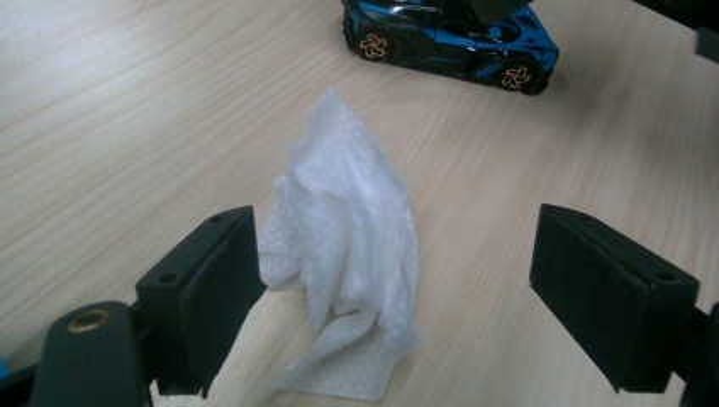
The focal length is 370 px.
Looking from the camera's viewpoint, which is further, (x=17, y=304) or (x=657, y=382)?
(x=17, y=304)

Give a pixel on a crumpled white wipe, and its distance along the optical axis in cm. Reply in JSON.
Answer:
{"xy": [348, 246], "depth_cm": 11.9}

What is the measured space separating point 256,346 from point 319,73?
152 mm

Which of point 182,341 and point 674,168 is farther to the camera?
point 674,168

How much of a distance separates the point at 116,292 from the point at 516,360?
0.161 m

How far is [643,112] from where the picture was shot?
0.818ft

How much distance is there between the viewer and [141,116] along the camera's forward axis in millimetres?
180

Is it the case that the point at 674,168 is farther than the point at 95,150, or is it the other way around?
the point at 674,168

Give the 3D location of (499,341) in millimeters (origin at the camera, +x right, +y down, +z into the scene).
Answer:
(58, 58, 154)

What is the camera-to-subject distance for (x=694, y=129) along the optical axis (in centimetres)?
24.9

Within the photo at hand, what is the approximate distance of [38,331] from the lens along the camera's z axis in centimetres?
12.9

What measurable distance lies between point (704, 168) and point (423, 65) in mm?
189

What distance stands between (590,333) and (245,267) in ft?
0.254

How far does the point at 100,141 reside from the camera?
6.68 inches

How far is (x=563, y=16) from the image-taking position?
29.5 centimetres

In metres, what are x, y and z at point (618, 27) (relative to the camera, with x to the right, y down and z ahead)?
(0.213, -0.145, 0.300)

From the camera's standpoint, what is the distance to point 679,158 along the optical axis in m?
0.231

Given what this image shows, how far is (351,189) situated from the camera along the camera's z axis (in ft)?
0.396
